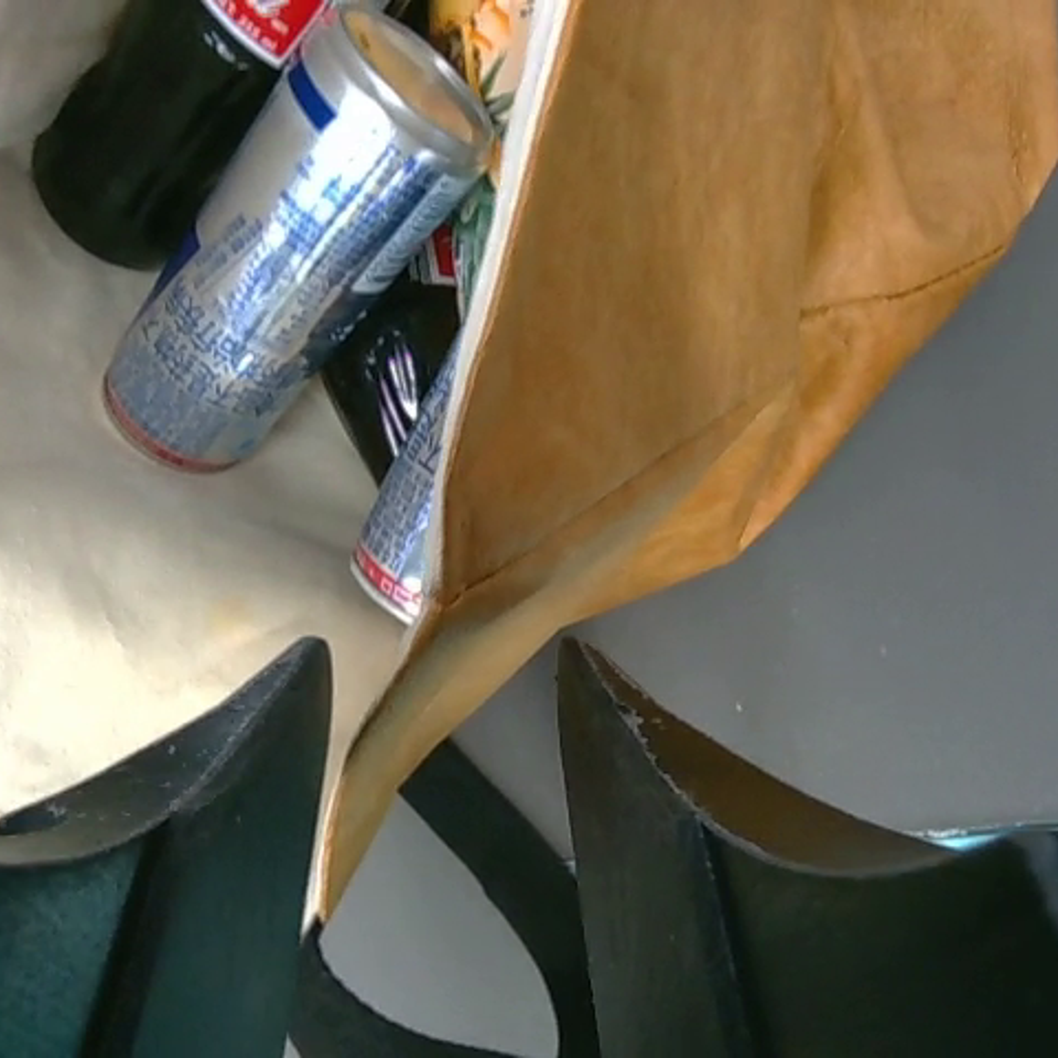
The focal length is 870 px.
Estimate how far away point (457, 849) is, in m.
0.332
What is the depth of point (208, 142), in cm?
25.4
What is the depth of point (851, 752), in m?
0.271
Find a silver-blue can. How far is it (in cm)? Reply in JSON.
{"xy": [369, 142], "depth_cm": 19.9}
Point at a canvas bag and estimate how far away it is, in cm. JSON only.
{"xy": [757, 197], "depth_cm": 16.1}
